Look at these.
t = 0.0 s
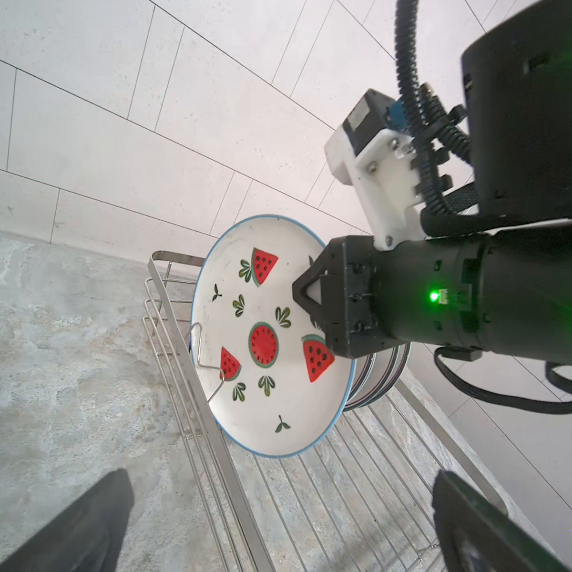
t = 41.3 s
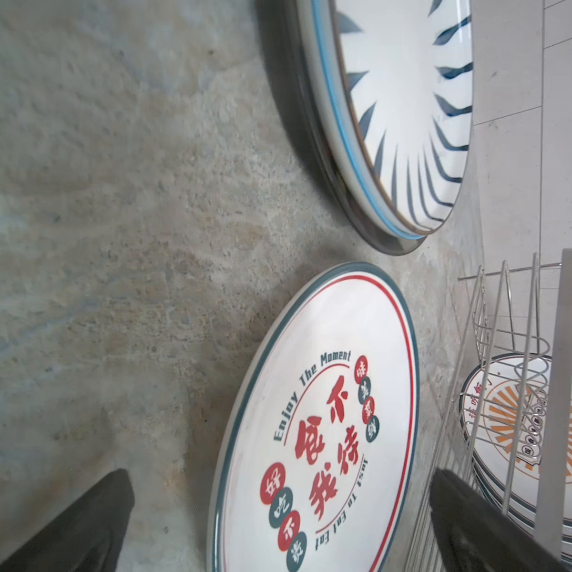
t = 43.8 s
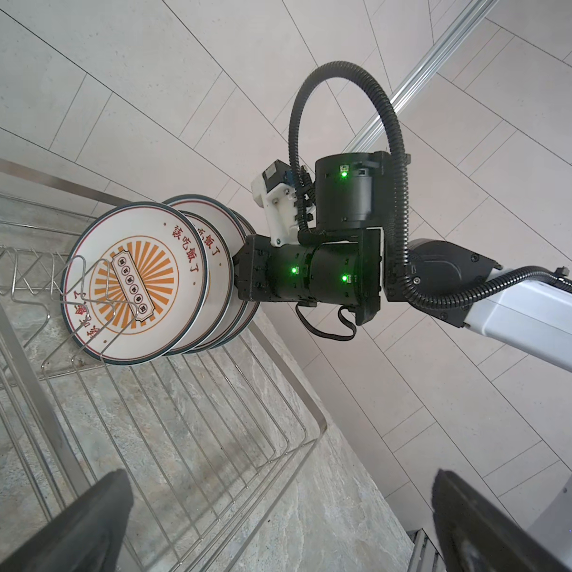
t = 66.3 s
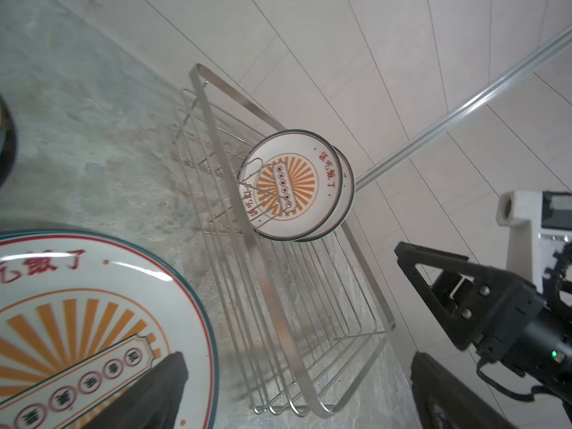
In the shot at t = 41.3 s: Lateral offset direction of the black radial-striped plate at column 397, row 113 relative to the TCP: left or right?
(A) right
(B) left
(A) right
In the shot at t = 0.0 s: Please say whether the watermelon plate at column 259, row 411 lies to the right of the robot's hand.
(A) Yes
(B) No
(B) No
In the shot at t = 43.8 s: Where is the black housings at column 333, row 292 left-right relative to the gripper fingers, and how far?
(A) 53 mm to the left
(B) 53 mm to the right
(B) 53 mm to the right
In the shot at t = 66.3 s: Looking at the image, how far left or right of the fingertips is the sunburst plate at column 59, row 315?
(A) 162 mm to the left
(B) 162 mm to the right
(A) 162 mm to the left
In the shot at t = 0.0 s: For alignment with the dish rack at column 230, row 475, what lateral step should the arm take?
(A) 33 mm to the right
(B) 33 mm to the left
(B) 33 mm to the left
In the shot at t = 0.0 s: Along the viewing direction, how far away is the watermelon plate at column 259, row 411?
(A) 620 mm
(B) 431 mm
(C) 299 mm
(C) 299 mm
